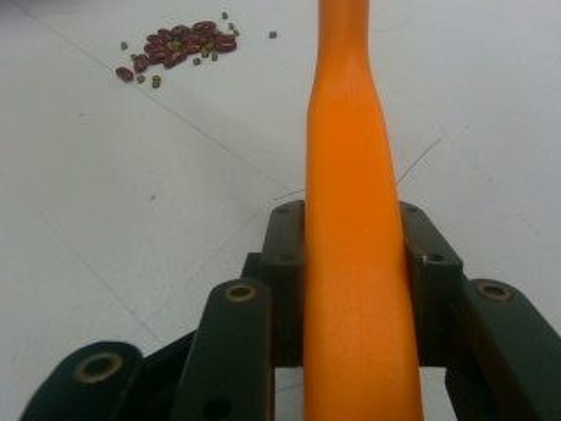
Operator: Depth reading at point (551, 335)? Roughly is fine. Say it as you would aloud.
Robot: Six centimetres.
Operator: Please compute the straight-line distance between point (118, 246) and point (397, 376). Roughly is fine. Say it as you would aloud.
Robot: Sixteen centimetres.
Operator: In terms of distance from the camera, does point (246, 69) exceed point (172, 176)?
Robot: Yes.
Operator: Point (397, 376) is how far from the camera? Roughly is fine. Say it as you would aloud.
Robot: Seven centimetres.
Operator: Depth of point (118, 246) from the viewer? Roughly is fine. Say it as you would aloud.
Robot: Nineteen centimetres.
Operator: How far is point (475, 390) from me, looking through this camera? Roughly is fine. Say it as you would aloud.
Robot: Six centimetres.
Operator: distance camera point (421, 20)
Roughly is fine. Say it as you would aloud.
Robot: Twenty-six centimetres.
